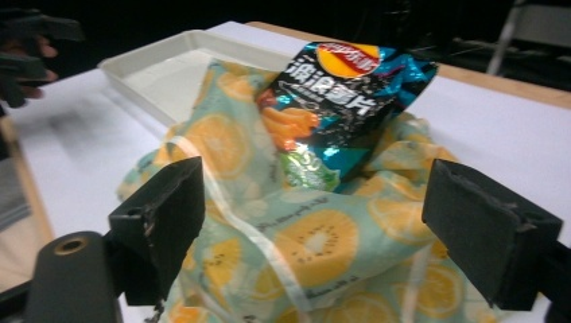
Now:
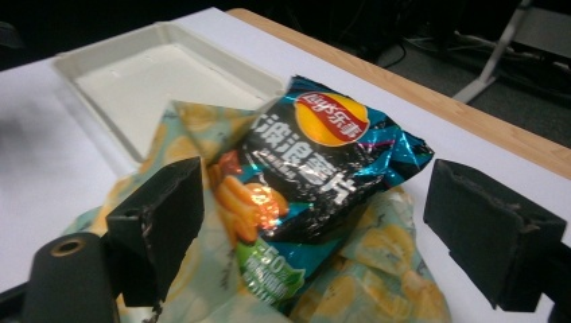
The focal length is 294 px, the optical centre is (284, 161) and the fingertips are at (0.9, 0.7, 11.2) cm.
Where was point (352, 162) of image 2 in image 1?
[369, 87]
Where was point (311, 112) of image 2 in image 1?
[331, 53]
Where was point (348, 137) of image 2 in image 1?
[364, 70]
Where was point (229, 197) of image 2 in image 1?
[269, 122]
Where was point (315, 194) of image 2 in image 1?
[341, 110]
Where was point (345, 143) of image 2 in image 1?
[362, 74]
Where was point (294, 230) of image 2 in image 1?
[327, 137]
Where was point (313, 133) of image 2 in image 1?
[334, 69]
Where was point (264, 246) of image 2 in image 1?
[302, 151]
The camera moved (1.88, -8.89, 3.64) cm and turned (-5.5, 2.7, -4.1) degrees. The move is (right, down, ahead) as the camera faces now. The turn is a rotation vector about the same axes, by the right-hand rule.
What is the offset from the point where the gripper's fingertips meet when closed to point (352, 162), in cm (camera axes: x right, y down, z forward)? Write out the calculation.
In image 1: (369, 87)
Lens distortion: small
With the camera's turn undone = (369, 87) rotated by (5.5, -2.7, 4.1) degrees = (362, 63)
Parallax in y = 63 - 162 = -99 px
Pixels from centre = 63 - 161 = -98 px
Depth = (focal length · move down - pixels from centre · move ahead) / parallax = (294 · (-8.89) - (-98) · 3.64) / (-99) = (-2613.66 - (-356.72)) / (-99) = -2256.94 / (-99) = 22.8 cm
Right of the camera = (x - centre x) · depth / focal length = (352 - 284) · 22.8 / 294 = 5.3 cm
Down from the camera = (y - centre y) · depth / focal length = (162 - 161) · 22.8 / 294 = 0.1 cm
From the fingertips = (right, down, depth) - fingertips = (5.3, 0.1, 22.8) - (0.9, 0.7, 11.2) = (4.4, -0.6, 11.6) cm
Would closing now pinch that exact spot? no
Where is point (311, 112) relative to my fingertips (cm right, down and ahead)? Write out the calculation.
In image 1: (331, 53)
Lens distortion: small
With the camera's turn undone = (331, 53) rotated by (5.5, -2.7, 4.1) degrees = (327, 24)
Parallax in y = 24 - 112 = -88 px
Pixels from centre = 24 - 161 = -137 px
Depth = (focal length · move down - pixels from centre · move ahead) / parallax = (294 · (-8.89) - (-137) · 3.64) / (-88) = (-2613.66 - (-498.68)) / (-88) = -2114.98 / (-88) = 24.0 cm
Right of the camera = (x - centre x) · depth / focal length = (311 - 284) · 24.0 / 294 = 2.2 cm
Down from the camera = (y - centre y) · depth / focal length = (112 - 161) · 24.0 / 294 = -4.0 cm
From the fingertips = (right, down, depth) - fingertips = (2.2, -4.0, 24.0) - (0.9, 0.7, 11.2) = (1.3, -4.7, 12.8) cm
Would closing now pinch that exact spot? no
